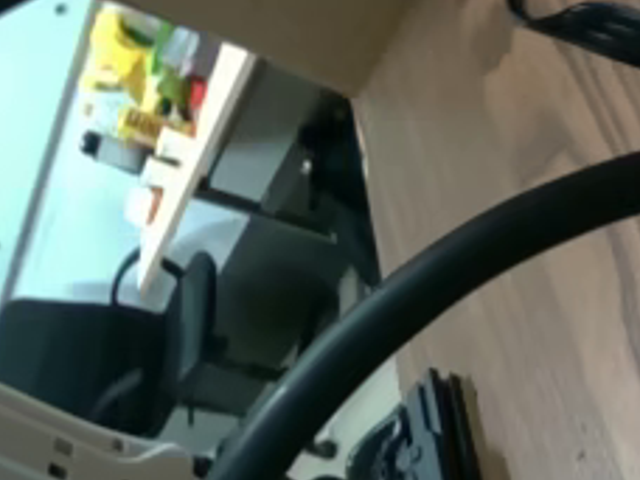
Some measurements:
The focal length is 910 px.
farther from camera: point (x=329, y=21) or point (x=470, y=15)?
Point (x=329, y=21)

For my depth test, please say which of point (x=138, y=335) and point (x=548, y=318) is the farther object.
Point (x=138, y=335)

Which is at a greater distance from the camera, point (x=430, y=102) or point (x=450, y=318)?
Point (x=430, y=102)

